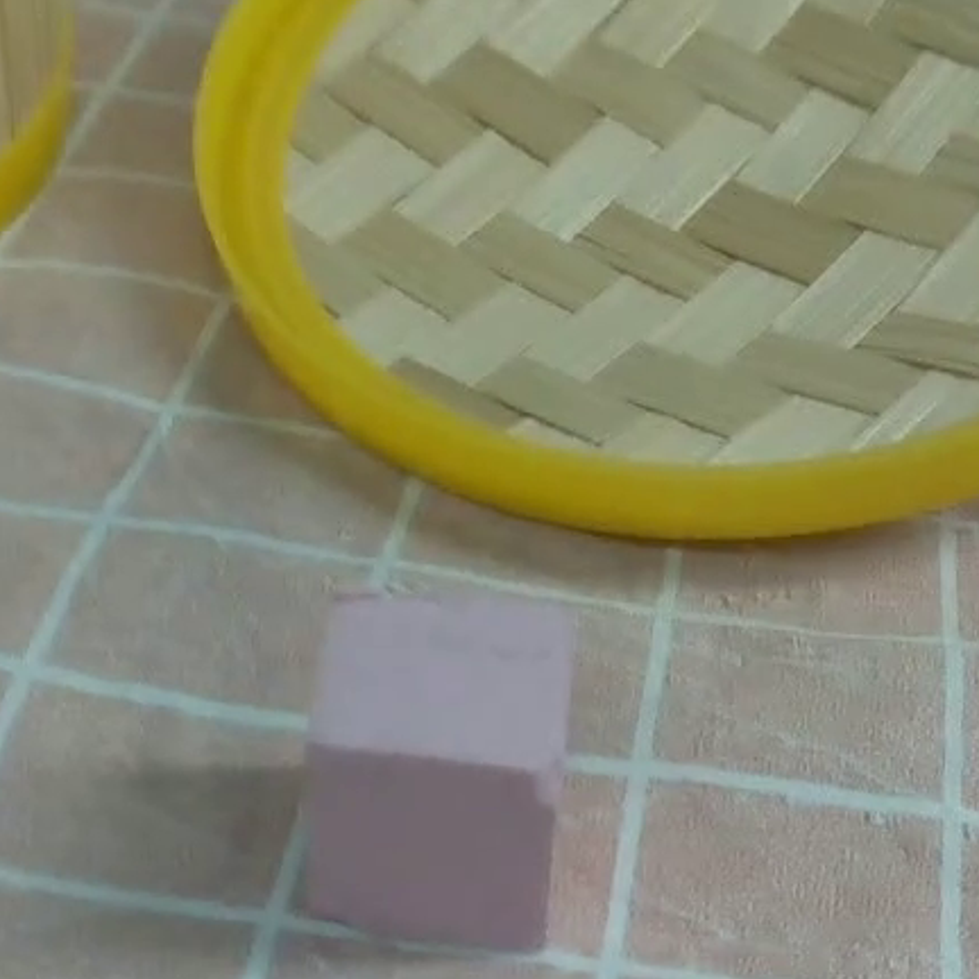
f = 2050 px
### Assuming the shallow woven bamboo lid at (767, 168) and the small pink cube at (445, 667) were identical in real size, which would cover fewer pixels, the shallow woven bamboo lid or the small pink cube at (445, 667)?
the shallow woven bamboo lid

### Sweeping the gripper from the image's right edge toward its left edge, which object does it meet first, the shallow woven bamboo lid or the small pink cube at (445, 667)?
the shallow woven bamboo lid

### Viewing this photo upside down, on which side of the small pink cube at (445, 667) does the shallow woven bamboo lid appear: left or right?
left

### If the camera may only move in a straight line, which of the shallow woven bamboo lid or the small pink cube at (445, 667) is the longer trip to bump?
the shallow woven bamboo lid

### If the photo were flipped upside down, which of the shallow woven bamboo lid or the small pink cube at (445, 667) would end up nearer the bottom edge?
the shallow woven bamboo lid

